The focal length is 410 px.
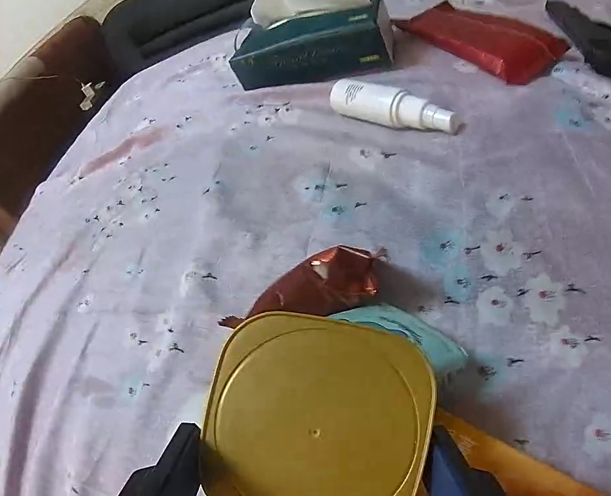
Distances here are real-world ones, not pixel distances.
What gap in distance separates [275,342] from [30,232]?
0.474m

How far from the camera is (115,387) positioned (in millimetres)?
223

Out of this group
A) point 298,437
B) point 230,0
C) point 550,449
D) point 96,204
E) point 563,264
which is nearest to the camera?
point 298,437

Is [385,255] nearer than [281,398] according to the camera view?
No

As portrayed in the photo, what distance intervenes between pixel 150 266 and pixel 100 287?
5.5cm

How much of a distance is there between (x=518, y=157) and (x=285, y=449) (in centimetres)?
21.4

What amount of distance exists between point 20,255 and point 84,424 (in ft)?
1.003

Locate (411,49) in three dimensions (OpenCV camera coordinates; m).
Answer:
(0.098, -0.194, 0.343)

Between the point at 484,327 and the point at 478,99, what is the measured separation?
0.183 meters

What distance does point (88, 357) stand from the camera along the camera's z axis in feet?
0.818

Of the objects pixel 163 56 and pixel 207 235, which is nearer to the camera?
pixel 207 235

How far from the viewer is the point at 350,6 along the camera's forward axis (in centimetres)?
31.5

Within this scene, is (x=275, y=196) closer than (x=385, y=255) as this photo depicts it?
No

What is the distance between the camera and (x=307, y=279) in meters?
0.169

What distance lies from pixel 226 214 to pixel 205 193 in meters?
0.039

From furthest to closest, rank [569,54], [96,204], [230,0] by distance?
1. [230,0]
2. [96,204]
3. [569,54]

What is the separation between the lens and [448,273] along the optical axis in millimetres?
190

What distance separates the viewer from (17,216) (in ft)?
4.259

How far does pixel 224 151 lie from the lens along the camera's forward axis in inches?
13.23

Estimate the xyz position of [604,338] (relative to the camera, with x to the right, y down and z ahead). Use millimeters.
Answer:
(133, 33, 140)

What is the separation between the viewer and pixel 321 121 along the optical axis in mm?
308

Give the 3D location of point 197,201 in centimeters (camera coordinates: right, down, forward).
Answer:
(-8.3, -3.8, 30.5)

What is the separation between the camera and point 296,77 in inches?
13.89
